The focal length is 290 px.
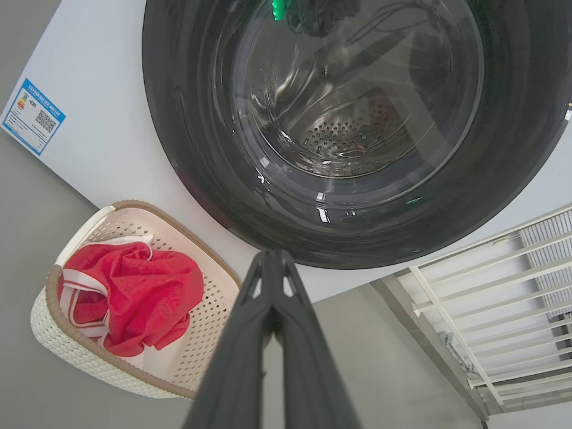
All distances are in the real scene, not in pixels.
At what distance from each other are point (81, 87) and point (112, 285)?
27.6 centimetres

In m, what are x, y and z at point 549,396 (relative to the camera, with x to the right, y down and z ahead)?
(1.878, 1.295, 1.915)

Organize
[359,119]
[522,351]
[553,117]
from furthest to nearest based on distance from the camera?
[522,351] → [359,119] → [553,117]

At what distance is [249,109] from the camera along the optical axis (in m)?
0.41

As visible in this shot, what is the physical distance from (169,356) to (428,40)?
0.64 metres

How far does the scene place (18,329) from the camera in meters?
0.37

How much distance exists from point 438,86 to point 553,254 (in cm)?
178.6

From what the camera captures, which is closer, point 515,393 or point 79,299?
point 79,299

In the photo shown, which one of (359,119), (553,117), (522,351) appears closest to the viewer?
(553,117)

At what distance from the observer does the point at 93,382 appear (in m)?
0.42

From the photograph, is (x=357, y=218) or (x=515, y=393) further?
(x=515, y=393)

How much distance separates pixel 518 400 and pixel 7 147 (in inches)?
120.90

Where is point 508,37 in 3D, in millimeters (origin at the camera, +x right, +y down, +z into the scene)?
(225, -179, 291)

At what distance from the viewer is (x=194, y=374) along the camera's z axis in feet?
1.58

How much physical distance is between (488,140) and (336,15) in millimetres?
239

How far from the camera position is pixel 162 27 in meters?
0.32

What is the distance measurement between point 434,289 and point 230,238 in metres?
1.60

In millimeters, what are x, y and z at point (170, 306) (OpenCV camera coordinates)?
(-160, 127, 389)

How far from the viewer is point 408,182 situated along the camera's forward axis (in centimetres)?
43.0

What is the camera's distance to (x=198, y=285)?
43.6cm

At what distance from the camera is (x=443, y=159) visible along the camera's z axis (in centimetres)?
39.8

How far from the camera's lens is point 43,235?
442 mm

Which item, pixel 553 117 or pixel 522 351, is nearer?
pixel 553 117
